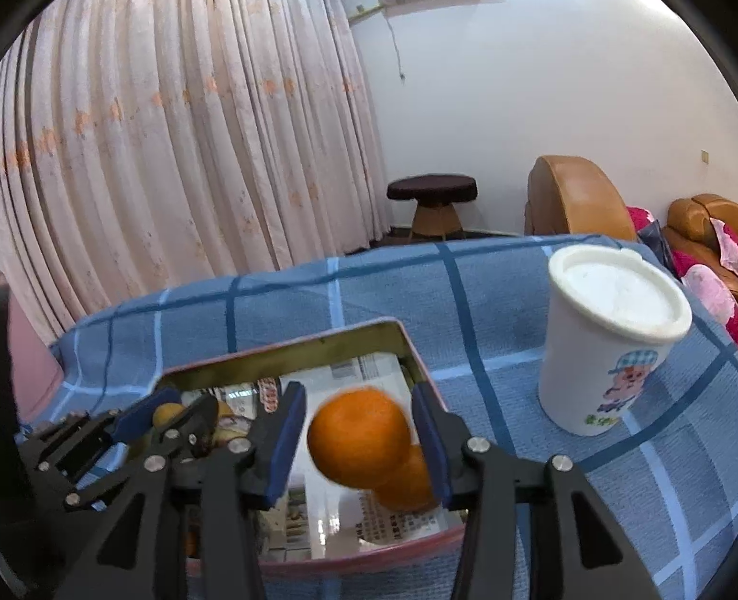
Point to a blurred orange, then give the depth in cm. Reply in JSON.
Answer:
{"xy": [360, 436], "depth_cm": 9.7}

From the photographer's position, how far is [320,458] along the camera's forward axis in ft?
0.321

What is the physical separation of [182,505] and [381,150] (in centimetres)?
255.9

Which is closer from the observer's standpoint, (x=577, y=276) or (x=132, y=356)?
(x=577, y=276)

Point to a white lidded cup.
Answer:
(609, 343)

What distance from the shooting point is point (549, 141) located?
1.640 meters

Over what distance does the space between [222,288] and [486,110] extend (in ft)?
7.504

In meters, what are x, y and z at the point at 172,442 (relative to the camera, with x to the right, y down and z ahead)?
(-0.083, 0.059, 0.093)

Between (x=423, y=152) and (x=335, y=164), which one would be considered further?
(x=423, y=152)

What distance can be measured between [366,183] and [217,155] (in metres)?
1.278

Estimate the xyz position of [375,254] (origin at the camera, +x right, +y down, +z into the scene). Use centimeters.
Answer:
(0.6, -4.2, 27.1)

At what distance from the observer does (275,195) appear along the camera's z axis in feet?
4.649

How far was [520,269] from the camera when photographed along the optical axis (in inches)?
9.33

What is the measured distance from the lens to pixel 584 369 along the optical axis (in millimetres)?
121

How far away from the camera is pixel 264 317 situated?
0.255m

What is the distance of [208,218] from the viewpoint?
44.31 inches

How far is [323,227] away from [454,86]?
150.1 cm

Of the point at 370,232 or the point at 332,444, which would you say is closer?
the point at 332,444

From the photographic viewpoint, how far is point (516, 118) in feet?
5.475
